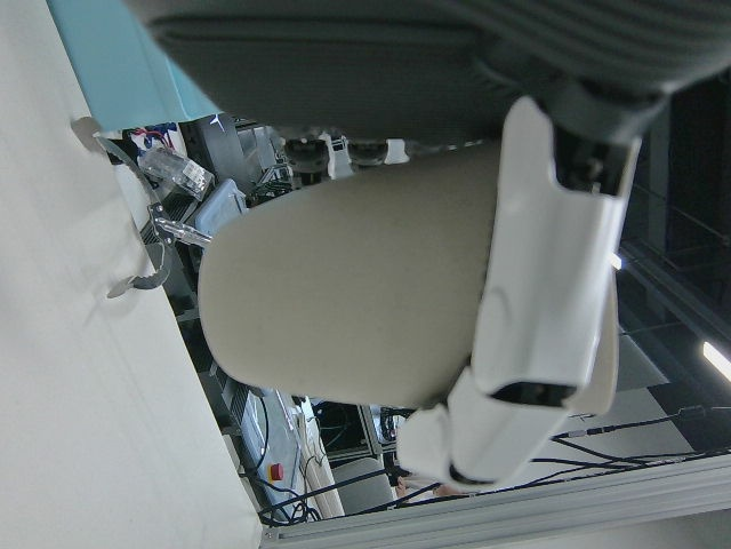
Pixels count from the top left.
estimated depth of the spot at pixel (611, 69) (cm): 6
distance from camera to the spot at pixel (308, 198) (cm): 12
range to the spot at pixel (275, 239) (cm): 12
the spot at pixel (187, 21) z-depth (cm): 7
the spot at pixel (225, 388) camera range (cm): 74
